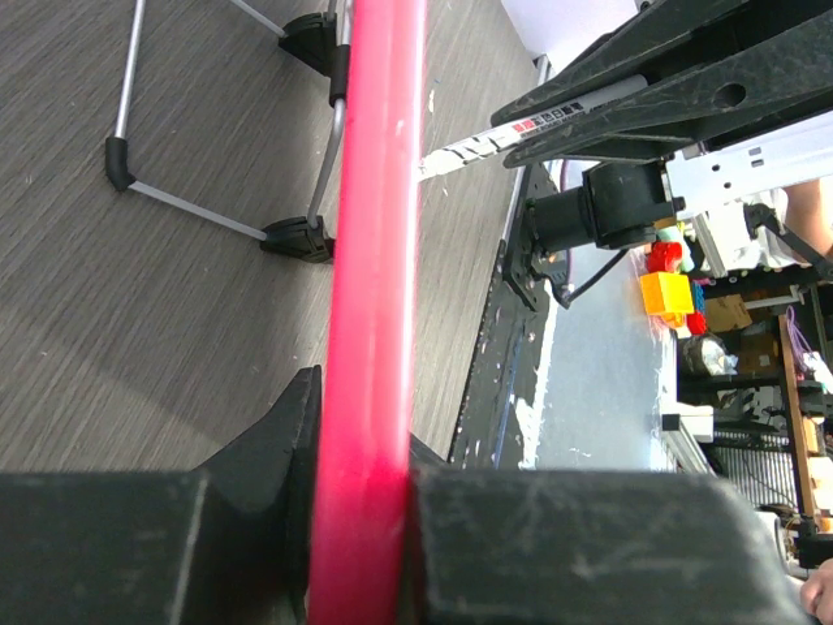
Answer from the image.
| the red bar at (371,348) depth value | 7 centimeters |
